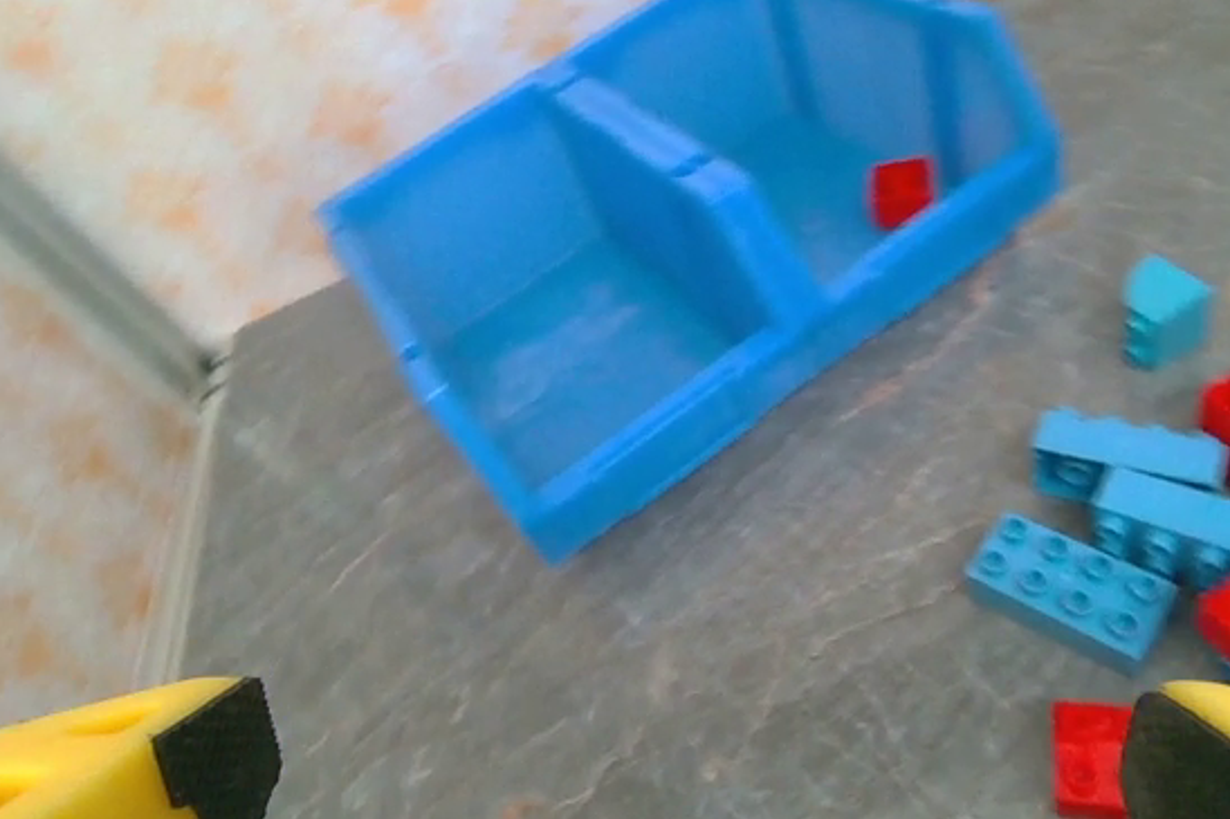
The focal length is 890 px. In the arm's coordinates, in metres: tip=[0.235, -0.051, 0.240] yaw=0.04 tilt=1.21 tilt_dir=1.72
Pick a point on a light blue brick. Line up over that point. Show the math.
Light blue brick: at (1166, 301)
Where the gripper would land: below the picture
Gap right in the picture ≈ 0.139 m
Gap up in the picture ≈ 0.237 m
Picture right, in the arm's axes = (cos(yaw), sin(yaw)) = (cos(0.04), sin(0.04)) = (0.999, 0.040)
Picture up, in the arm's axes = (-sin(yaw), cos(yaw)) = (-0.040, 0.999)
Move = gap right × picture right + gap up × picture up = 0.139 × (0.999, 0.040) + 0.237 × (-0.040, 0.999) = (0.129, 0.242) m
Target = tip + move = (0.235, -0.051) + (0.129, 0.242) = (0.364, 0.191) m
Length of the move = √(0.129² + 0.242²) = 0.274 m
Lined up before the move (within 0.02 m)? 0.274 ≥ 0.02, so no
